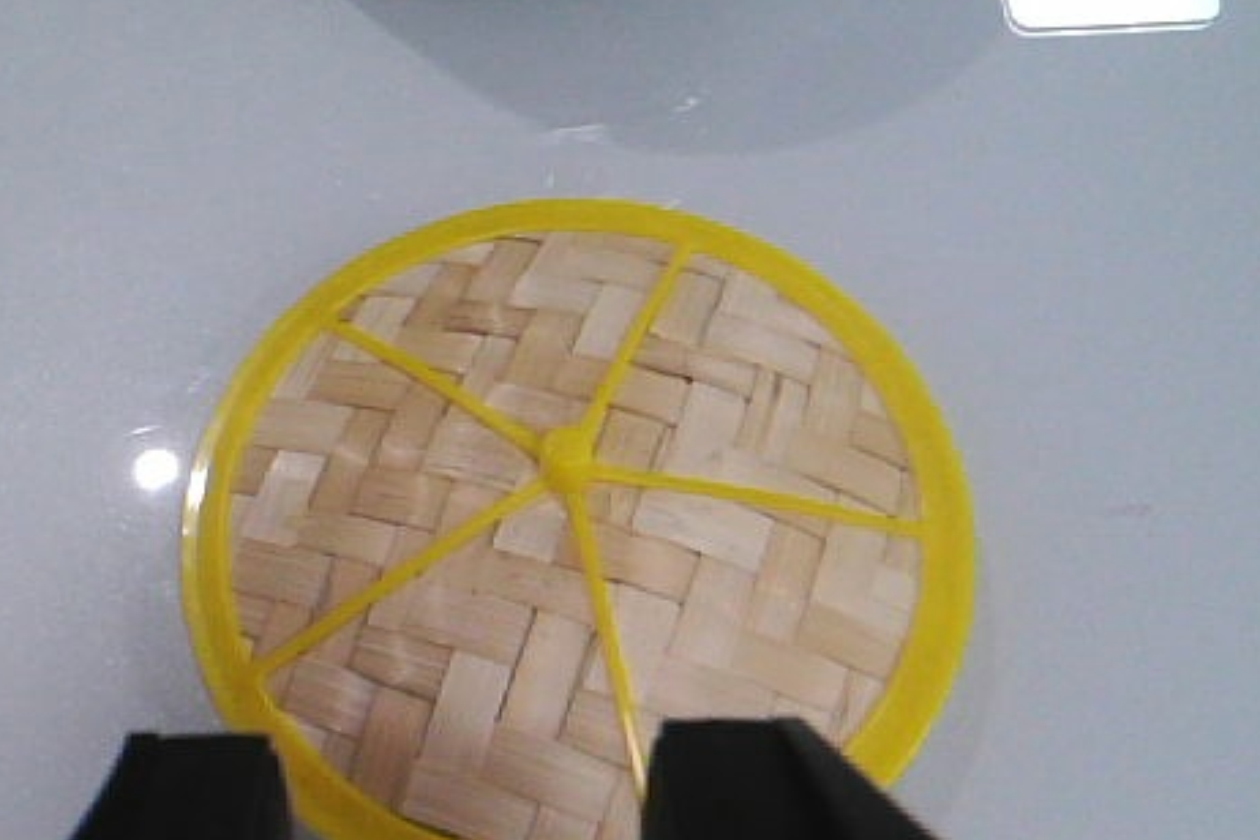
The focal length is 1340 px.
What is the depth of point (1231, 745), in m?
0.355
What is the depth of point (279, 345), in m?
0.411
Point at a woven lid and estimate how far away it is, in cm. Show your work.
Pixel: (574, 478)
Opposite edges: (246, 724), (906, 363)
Apparent size = √((906 − 246)² + (724 − 363)²) = 752 px
True size ≈ 21.6 cm
Distance = focal length × true size / apparent size = 1340 × 21.6 / 752 = 38.5 cm
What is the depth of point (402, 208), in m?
0.461
